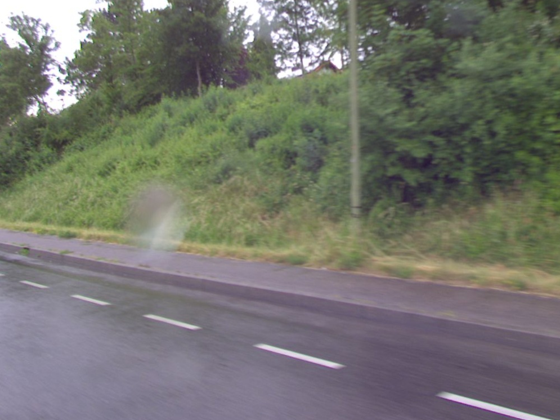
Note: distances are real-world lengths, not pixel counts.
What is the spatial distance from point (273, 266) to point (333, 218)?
2.49m

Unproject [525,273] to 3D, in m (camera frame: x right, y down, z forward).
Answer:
(3.30, 0.83, 7.41)

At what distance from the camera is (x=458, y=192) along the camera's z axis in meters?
9.99

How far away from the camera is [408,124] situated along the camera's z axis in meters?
9.75

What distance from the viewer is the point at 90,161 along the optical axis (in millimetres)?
25251

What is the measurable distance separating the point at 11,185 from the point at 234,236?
20827 mm

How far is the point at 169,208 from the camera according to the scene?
15.6 m

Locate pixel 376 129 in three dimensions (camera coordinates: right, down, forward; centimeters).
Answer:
(171, -137, 977)

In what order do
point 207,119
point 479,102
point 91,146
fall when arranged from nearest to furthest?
1. point 479,102
2. point 207,119
3. point 91,146

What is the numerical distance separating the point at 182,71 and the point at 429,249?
26.9 m

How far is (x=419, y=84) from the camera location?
1078 cm

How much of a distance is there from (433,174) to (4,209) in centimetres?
2183

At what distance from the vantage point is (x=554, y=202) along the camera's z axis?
8.44 metres

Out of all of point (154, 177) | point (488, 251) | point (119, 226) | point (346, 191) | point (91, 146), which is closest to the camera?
point (488, 251)

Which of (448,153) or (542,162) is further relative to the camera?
(448,153)

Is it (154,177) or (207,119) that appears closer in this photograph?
(154,177)

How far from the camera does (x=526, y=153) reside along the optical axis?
29.2ft

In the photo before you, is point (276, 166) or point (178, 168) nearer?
point (276, 166)

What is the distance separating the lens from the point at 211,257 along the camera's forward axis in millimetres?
10961

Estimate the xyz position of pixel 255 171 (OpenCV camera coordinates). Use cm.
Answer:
(-66, -104, 1566)

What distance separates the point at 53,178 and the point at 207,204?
13709 mm

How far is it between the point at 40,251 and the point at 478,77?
10218 mm

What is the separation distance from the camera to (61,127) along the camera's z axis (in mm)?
32117
